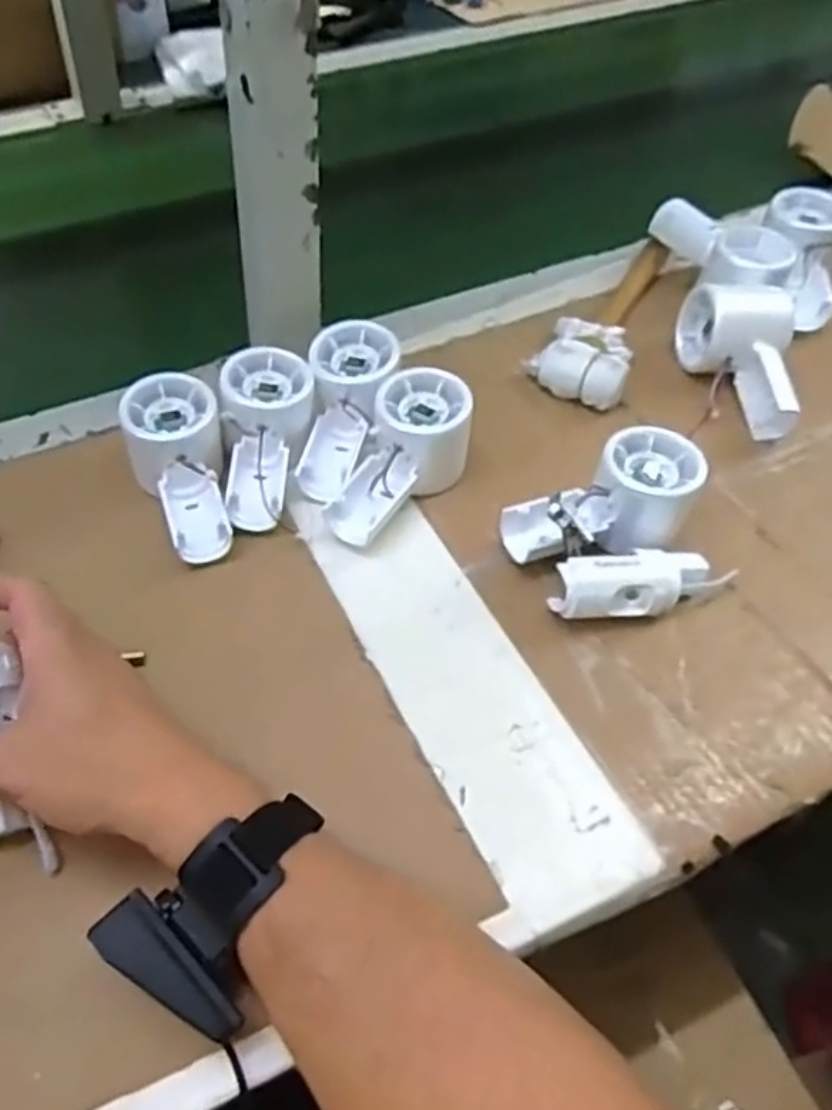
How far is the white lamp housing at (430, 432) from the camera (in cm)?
52.8
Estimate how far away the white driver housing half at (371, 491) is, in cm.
51.2
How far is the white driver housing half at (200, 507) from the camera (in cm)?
51.1
